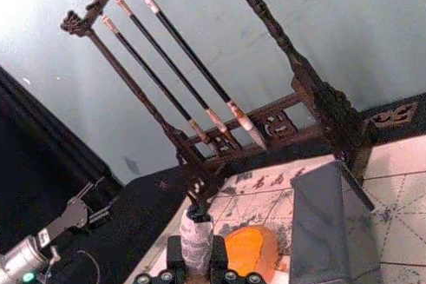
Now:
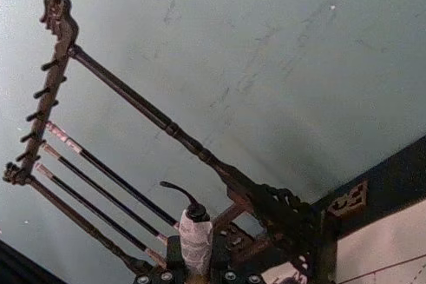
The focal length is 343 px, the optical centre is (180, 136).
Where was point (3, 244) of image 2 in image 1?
[30, 95]
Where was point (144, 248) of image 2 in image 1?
[188, 118]
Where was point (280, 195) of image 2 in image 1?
[336, 96]
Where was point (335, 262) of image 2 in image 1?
[367, 163]
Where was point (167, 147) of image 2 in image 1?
[227, 30]
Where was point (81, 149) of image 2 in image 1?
[158, 10]
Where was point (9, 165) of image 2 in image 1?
[71, 13]
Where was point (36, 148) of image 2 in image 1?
[107, 0]
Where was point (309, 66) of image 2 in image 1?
out of view
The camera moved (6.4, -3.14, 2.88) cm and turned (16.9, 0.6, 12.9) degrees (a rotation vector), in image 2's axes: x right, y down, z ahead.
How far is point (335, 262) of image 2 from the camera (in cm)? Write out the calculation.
In image 1: (367, 163)
Lens distortion: small
Without the rotation = (367, 163) rotated by (-16.9, -0.6, -12.9) degrees = (385, 223)
Parallax in x = 385 - 335 = 50 px
Pixels from centre = 385 - 180 = 205 px
Depth = (focal length * move right - pixels from centre * move ahead) / parallax = (343 * 6.4 - 205 * 2.88) / 50 = (2195.2 - 590.4) / 50 = 1604.8 / 50 = 32.1 cm
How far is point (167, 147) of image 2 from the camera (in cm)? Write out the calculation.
In image 1: (227, 30)
Lens distortion: small
Without the rotation = (227, 30) rotated by (-16.9, -0.6, -12.9) degrees = (209, 127)
Parallax in x = 209 - 167 = 42 px
Pixels from centre = 209 - 180 = 29 px
Depth = (focal length * move right - pixels from centre * move ahead) / parallax = (343 * 6.4 - 29 * 2.88) / 42 = (2195.2 - 83.52) / 42 = 2111.68 / 42 = 50.3 cm
